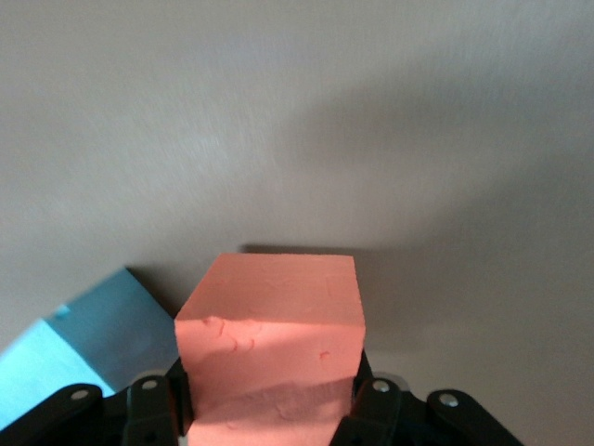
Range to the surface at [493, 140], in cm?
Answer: That's 16.2 cm.
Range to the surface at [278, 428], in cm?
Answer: That's 13.0 cm.
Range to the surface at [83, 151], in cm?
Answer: That's 17.9 cm.
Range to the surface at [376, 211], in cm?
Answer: That's 17.4 cm.
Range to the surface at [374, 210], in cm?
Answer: That's 17.4 cm.
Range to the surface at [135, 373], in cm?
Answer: That's 15.5 cm.
